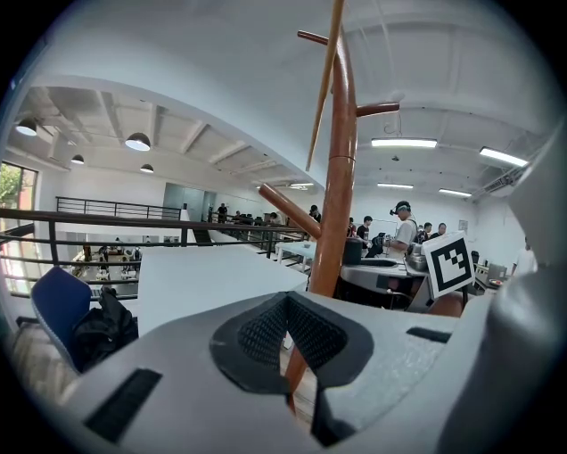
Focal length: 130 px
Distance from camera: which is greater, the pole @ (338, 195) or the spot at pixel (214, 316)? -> pole @ (338, 195)
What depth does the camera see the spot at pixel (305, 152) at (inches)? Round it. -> 99
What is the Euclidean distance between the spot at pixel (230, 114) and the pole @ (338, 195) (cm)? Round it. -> 184
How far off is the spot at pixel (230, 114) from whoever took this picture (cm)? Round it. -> 125
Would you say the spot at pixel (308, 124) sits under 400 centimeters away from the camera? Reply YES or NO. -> YES
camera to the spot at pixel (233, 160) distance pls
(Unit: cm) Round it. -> 514
